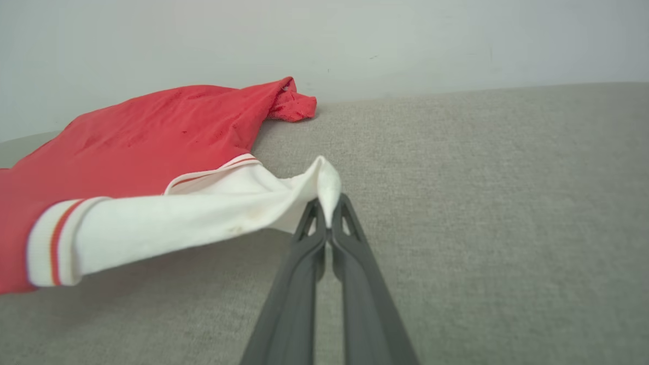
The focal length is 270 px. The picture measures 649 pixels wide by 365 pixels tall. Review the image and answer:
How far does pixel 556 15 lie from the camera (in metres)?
0.325

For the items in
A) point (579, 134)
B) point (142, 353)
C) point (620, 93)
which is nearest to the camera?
point (142, 353)

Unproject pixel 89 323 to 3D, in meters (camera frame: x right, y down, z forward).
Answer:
(-0.133, 0.080, 0.144)

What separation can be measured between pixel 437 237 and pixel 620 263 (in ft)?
0.296

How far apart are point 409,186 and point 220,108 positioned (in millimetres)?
208

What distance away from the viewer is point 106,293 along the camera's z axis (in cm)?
15.5

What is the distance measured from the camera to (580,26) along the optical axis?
12.99 inches

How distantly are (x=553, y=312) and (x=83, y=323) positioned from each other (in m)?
0.244

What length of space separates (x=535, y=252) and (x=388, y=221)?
78 mm

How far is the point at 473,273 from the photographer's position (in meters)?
0.133

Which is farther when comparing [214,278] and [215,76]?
[215,76]

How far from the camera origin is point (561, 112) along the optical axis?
216 millimetres

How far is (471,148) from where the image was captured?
197mm

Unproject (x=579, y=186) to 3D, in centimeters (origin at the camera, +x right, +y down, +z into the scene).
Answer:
(16.0, 0.3, 16.0)

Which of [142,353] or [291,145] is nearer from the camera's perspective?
[142,353]

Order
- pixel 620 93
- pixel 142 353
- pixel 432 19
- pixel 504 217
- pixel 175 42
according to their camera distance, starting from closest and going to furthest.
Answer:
pixel 142 353, pixel 504 217, pixel 620 93, pixel 432 19, pixel 175 42

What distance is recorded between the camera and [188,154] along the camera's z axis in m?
0.230

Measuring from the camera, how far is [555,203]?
15.4cm

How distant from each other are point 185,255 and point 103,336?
5.7cm

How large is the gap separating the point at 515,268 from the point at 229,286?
151mm

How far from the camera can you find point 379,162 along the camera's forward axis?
7.81 inches

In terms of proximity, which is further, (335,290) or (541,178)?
(541,178)

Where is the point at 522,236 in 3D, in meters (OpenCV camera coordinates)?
(0.109, 0.029, 0.143)
